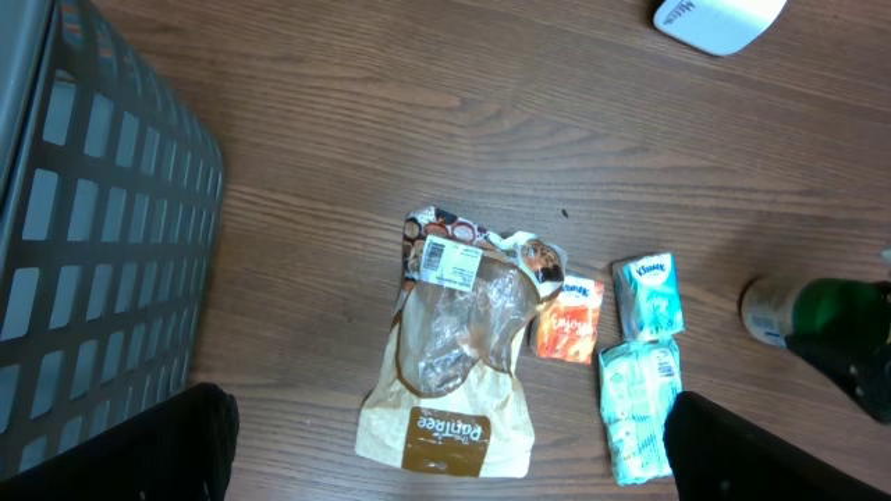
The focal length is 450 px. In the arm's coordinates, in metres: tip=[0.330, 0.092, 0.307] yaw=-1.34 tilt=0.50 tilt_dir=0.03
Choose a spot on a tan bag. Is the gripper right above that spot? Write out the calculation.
Tan bag: at (443, 418)
Spot straight below the gripper: (409, 302)
Gap right in the picture ≈ 0.029 m
Gap up in the picture ≈ -0.094 m
Picture right, in the arm's axes = (cos(yaw), sin(yaw)) = (cos(-1.34), sin(-1.34)) = (0.229, -0.973)
Picture up, in the arm's axes = (-sin(yaw), cos(yaw)) = (0.973, 0.229)
Move = gap right · picture right + gap up · picture up = 0.029 · (0.229, -0.973) + (-0.094) · (0.973, 0.229) = (-0.085, -0.050) m
Target = tip + move = (0.330, 0.092) + (-0.085, -0.050) = (0.245, 0.042) m
Length of the move = √((-0.085)² + (-0.050)²) = 0.099 m
Lined up (within 0.02 m)? 0.099 ≥ 0.02, so no
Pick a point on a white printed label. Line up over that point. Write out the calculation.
White printed label: at (450, 262)
Spot straight below the gripper: (409, 302)
Gap right in the picture ≈ 0.034 m
Gap up in the picture ≈ 0.035 m
Picture right, in the arm's axes = (cos(yaw), sin(yaw)) = (cos(-1.34), sin(-1.34)) = (0.229, -0.973)
Picture up, in the arm's axes = (-sin(yaw), cos(yaw)) = (0.973, 0.229)
Move = gap right · picture right + gap up · picture up = 0.034 · (0.229, -0.973) + 0.035 · (0.973, 0.229) = (0.042, -0.025) m
Target = tip + move = (0.330, 0.092) + (0.042, -0.025) = (0.372, 0.067) m
Length of the move = √(0.042² + (-0.025)²) = 0.049 m
Lined up to begin with (within 0.02 m)? 0.049 ≥ 0.02, so no
